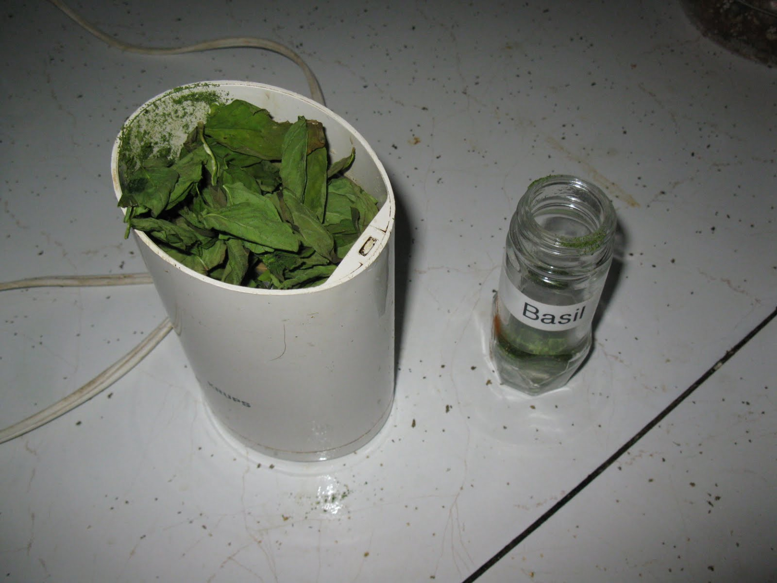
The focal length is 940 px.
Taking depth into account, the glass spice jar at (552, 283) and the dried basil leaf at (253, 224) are 131 millimeters apart.
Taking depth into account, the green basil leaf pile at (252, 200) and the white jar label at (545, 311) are 126 millimeters apart.
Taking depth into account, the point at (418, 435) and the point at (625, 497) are 93 millimeters apart.
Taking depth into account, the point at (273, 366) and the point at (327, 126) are 87 millimeters apart.
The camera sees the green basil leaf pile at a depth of 319 millimeters.
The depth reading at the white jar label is 372 millimeters.
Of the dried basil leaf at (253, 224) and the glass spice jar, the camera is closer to the dried basil leaf.
